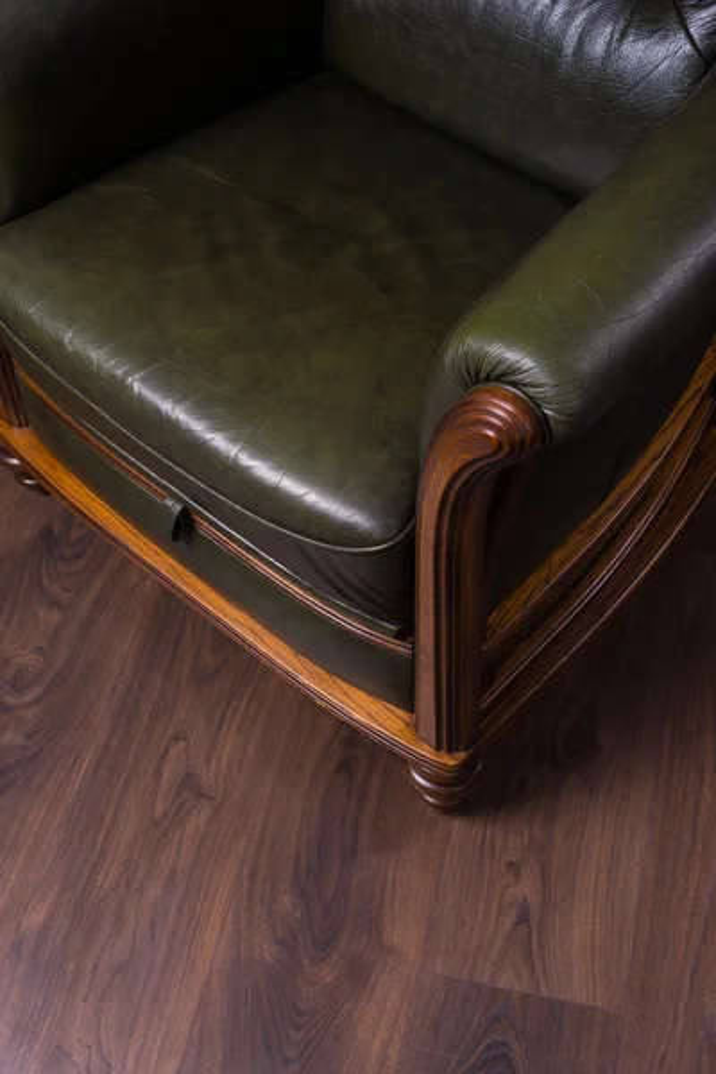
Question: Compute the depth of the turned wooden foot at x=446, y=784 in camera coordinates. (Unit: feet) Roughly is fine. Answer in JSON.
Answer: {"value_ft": 7}

